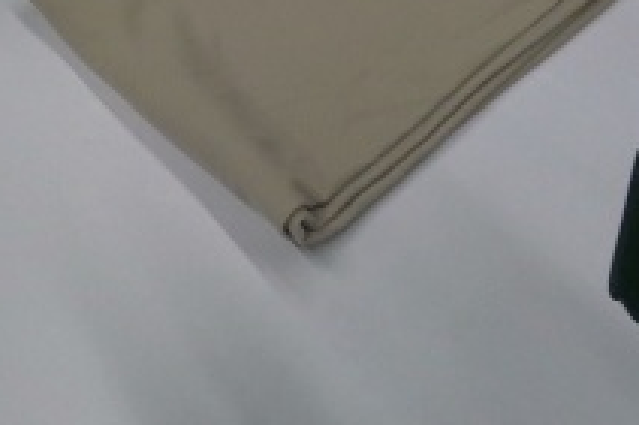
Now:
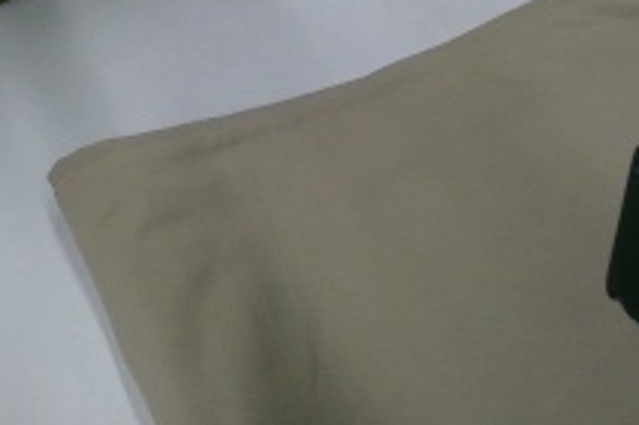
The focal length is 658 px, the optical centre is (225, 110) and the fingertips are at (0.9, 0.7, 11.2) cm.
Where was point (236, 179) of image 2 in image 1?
out of view
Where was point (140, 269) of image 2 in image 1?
[92, 6]
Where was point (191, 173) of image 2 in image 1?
out of view
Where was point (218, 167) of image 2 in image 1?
out of view
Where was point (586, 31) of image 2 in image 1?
out of view
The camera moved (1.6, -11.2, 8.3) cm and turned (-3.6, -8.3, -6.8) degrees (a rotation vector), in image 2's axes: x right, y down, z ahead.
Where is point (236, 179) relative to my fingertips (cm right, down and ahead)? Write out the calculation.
Match in image 1: out of view, so can't triangulate
Depth ≈ 21.7 cm
Right of the camera = (x - centre x) · depth / focal length = (236 - 225) · 21.7 / 658 = 0.4 cm
Down from the camera = (y - centre y) · depth / focal length = (179 - 110) · 21.7 / 658 = 2.3 cm
Offset = (right, down, depth) - fingertips = (0.4, 2.3, 21.7) - (0.9, 0.7, 11.2) = (-0.5, 1.6, 10.5) cm
Is that point where the fingertips would close? no
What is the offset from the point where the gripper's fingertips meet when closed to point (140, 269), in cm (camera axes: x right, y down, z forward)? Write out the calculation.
Match in image 1: (92, 6)
Lens distortion: small
Corrected for the turn = (92, 6) rotated by (3.6, 8.3, 6.8) degrees = (203, -44)
Disparity in y = -44 - 269 = -313 px
Pixels from centre = -44 - 110 = -154 px
Depth = (focal length · move down - pixels from centre · move ahead) / disparity = (658 · (-11.2) - (-154) · 8.3) / (-313) = (-7369.6 - (-1278.2)) / (-313) = -6091.4 / (-313) = 19.5 cm
Right of the camera = (x - centre x) · depth / focal length = (140 - 225) · 19.5 / 658 = -2.5 cm
Down from the camera = (y - centre y) · depth / focal length = (269 - 110) · 19.5 / 658 = 4.7 cm
Offset = (right, down, depth) - fingertips = (-2.5, 4.7, 19.5) - (0.9, 0.7, 11.2) = (-3.4, 4.0, 8.3) cm
Is that point where the fingertips would close? no
